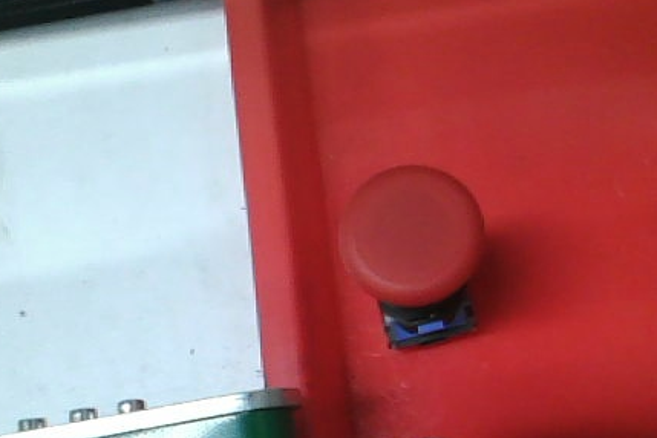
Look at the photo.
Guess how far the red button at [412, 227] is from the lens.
Its depth is about 19.7 centimeters.
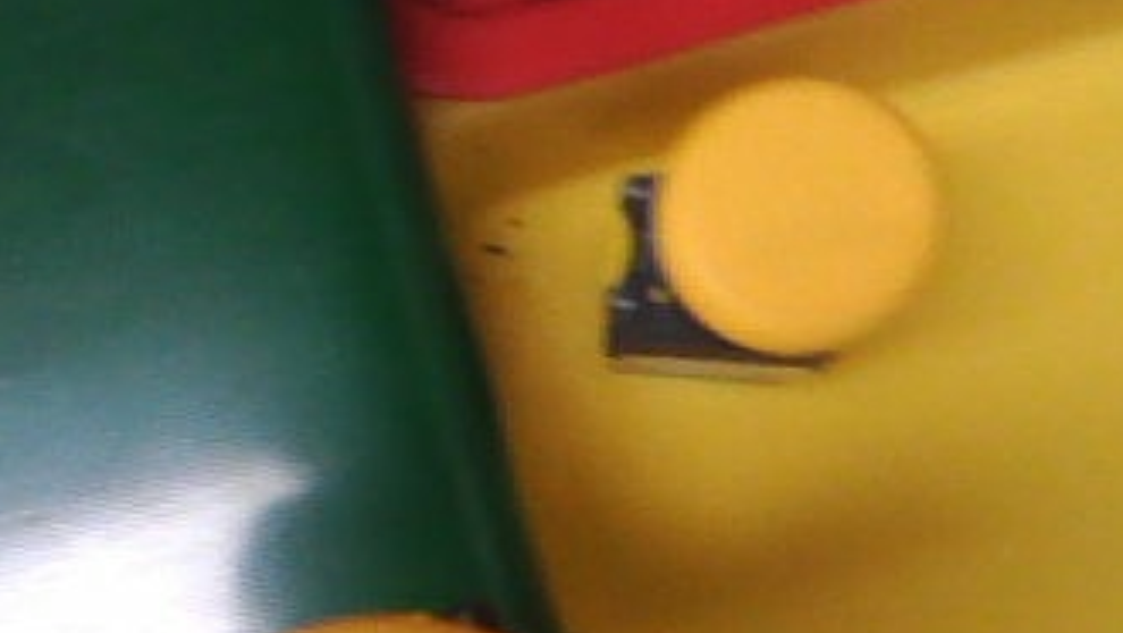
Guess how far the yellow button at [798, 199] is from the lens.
Its depth is about 22.4 centimeters.
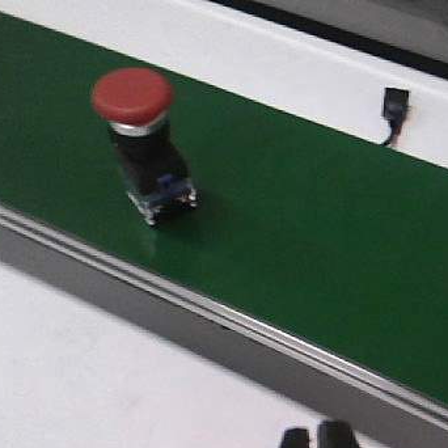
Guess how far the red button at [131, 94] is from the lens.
Its depth is about 29.4 centimeters.
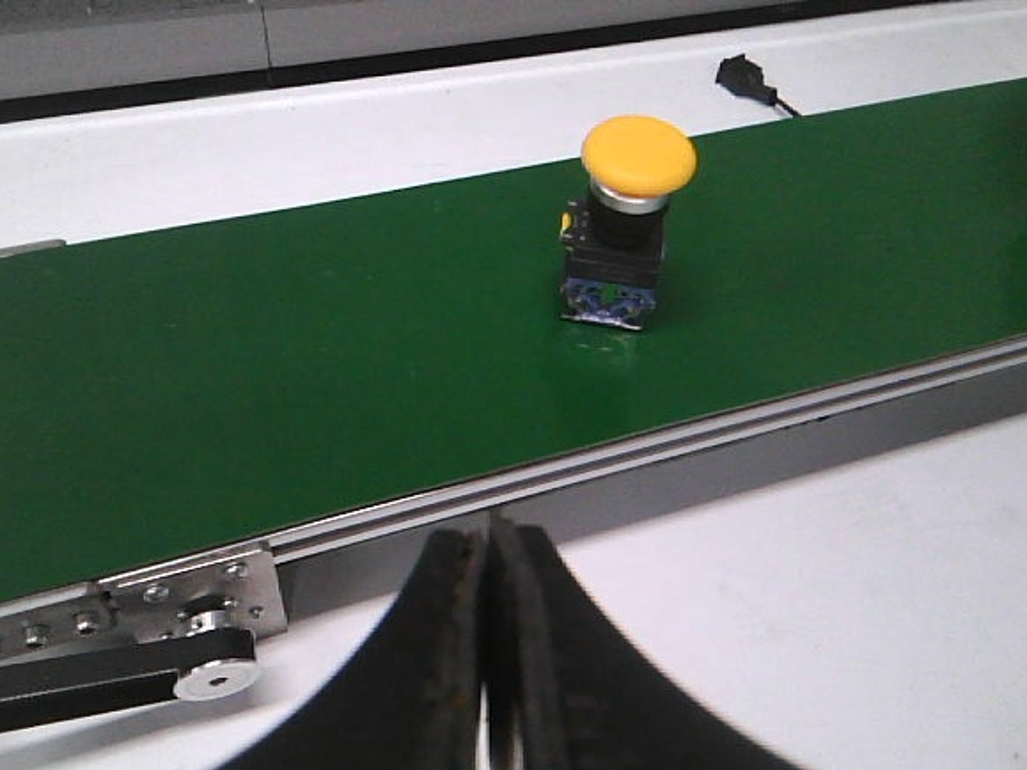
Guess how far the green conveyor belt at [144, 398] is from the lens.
Its depth is about 31.0 centimeters.
